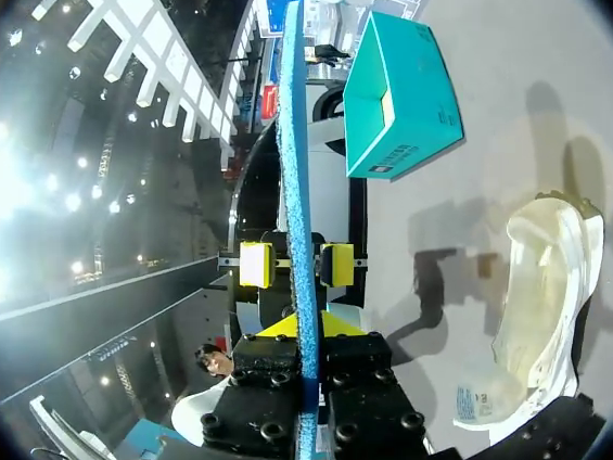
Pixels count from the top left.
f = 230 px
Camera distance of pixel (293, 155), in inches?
2.7 inches

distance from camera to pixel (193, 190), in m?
5.120 metres

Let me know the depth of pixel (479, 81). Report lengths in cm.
22.9 centimetres

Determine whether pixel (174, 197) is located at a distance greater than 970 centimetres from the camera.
no

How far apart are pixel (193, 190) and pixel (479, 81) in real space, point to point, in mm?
5807 millimetres

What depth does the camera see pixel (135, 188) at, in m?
3.687 metres

